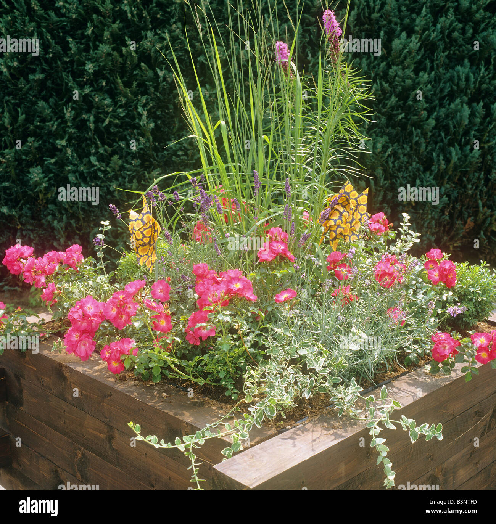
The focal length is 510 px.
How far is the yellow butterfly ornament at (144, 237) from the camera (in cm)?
225.6
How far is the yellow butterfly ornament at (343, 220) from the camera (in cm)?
242.2
